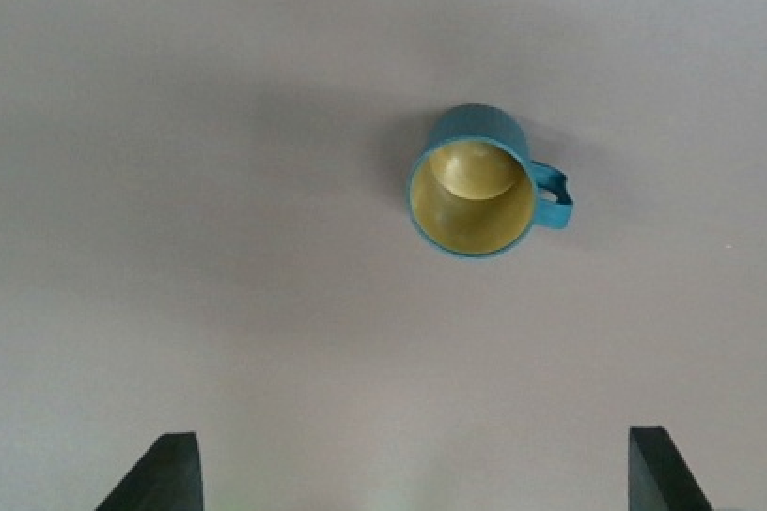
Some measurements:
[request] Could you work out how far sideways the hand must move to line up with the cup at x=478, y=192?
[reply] Estimate: 2.6 centimeters right.
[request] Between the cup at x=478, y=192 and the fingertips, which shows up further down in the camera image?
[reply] The fingertips are further down in the camera image.
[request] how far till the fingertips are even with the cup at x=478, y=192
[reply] Approximately 38.0 centimeters.
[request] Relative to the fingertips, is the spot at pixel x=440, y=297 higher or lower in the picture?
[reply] In the picture, the spot at pixel x=440, y=297 appears higher than the fingertips.
